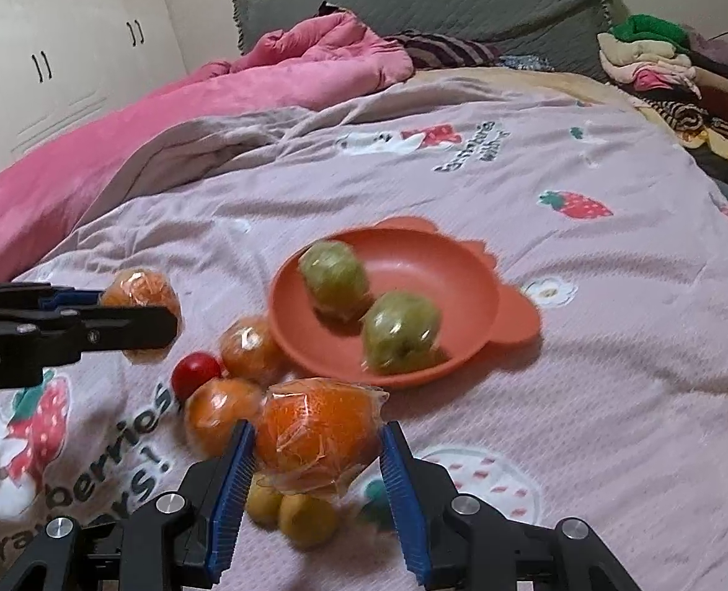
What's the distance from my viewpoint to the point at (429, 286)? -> 24.3 cm
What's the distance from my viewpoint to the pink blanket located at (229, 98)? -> 56.5 cm
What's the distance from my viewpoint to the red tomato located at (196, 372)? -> 19.1 cm
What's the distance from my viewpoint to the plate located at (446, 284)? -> 23.9 cm
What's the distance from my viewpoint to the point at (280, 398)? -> 10.6 cm
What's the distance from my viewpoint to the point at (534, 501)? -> 13.0 cm
